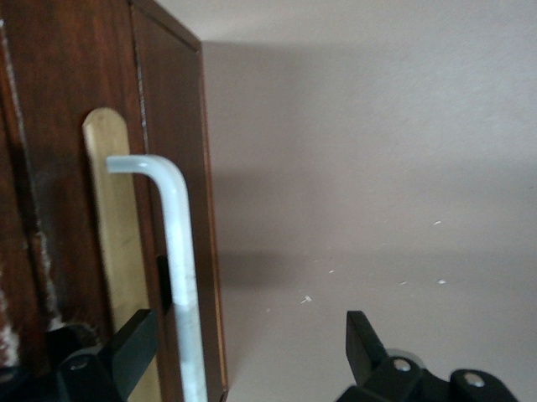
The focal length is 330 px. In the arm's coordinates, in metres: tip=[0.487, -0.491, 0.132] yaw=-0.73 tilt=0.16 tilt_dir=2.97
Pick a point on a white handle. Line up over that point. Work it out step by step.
White handle: at (164, 173)
Spot straight below the gripper: (280, 245)
Error right in the picture ~ -0.030 m
Error up in the picture ~ 0.080 m
Picture right, in the arm's axes = (cos(yaw), sin(yaw)) = (cos(-0.73), sin(-0.73)) = (0.745, -0.667)
Picture up, in the arm's axes = (-sin(yaw), cos(yaw)) = (0.667, 0.745)
Move = error right * picture right + error up * picture up = -0.030 * (0.745, -0.667) + 0.080 * (0.667, 0.745) = (0.031, 0.080) m
Target = tip + move = (0.487, -0.491) + (0.031, 0.080) = (0.518, -0.411) m
Distance to move = sqrt(0.031**2 + 0.080**2) = 0.086 m
Lined up before moving (within 0.02 m)? 0.086 >= 0.02, so no
